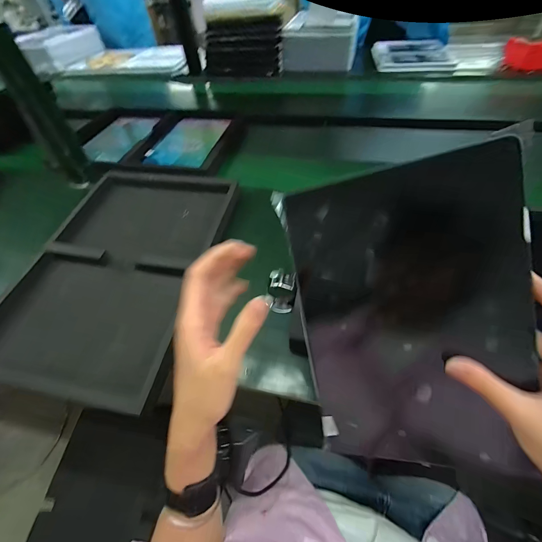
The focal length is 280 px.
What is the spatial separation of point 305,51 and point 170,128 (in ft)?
2.166

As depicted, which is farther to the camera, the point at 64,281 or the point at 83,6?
the point at 83,6

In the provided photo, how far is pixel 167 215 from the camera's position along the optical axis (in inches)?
22.04

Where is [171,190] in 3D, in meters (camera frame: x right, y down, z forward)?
(-0.209, -0.170, 0.594)

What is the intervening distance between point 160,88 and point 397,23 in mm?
1179

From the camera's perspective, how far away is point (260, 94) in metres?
1.155

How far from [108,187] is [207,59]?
2.704 feet

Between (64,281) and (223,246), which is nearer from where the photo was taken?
(223,246)

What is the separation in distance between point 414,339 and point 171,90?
1.697 meters

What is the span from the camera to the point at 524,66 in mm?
986

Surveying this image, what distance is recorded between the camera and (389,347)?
444 mm

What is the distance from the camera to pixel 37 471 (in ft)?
3.273

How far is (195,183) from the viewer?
603mm

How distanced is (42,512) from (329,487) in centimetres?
66.5

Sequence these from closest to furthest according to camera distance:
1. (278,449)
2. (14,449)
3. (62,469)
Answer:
1. (278,449)
2. (62,469)
3. (14,449)

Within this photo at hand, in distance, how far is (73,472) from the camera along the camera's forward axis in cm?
66.2

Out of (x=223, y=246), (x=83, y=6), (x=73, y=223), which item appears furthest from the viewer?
(x=83, y=6)

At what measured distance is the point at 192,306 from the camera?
22.2cm

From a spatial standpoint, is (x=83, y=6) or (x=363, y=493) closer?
(x=363, y=493)

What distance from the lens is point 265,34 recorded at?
105.0 centimetres

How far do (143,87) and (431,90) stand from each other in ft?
4.515

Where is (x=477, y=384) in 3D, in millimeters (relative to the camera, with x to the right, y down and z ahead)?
(151, 83, 207)

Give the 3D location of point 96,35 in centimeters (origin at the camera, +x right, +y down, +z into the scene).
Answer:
(-91.5, -123.8, 148.7)
